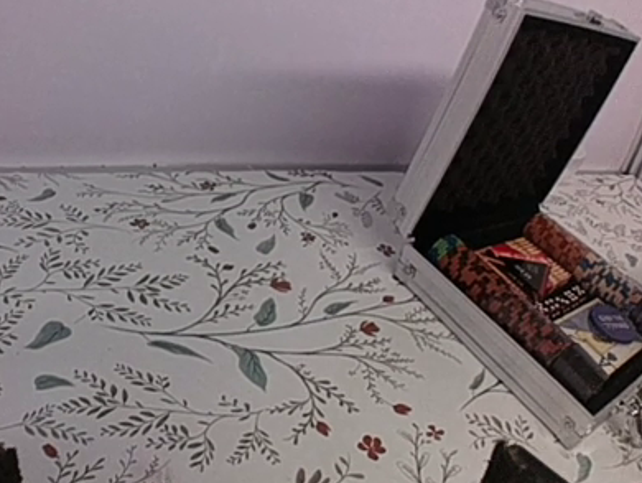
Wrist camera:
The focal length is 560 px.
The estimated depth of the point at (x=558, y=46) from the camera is 374 millimetres.
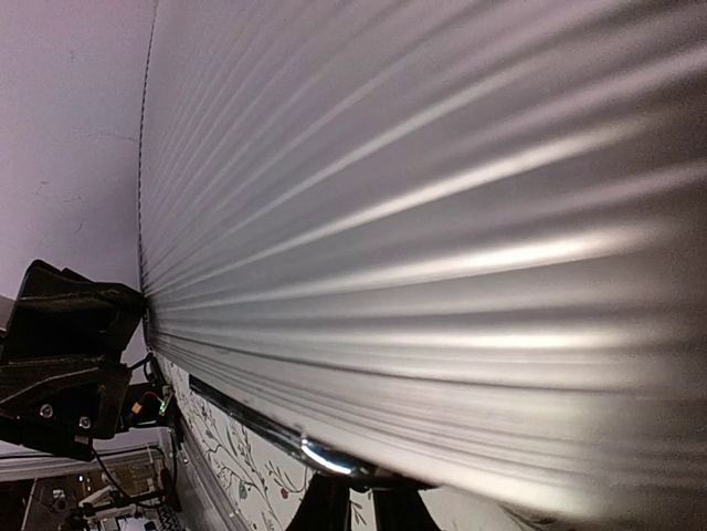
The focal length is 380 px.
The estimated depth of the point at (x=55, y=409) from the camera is 126 millimetres.
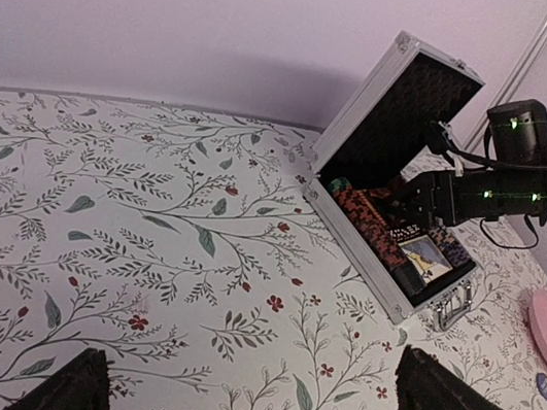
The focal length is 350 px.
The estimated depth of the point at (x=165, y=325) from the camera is 260 millimetres.
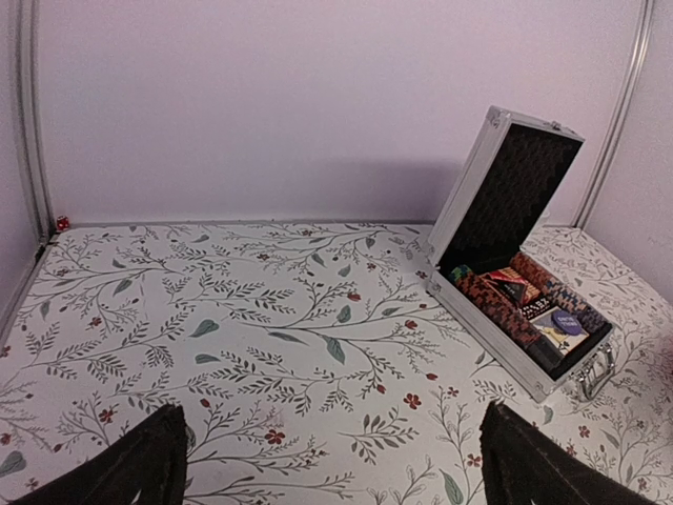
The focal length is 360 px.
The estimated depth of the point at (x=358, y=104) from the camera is 505 millimetres.
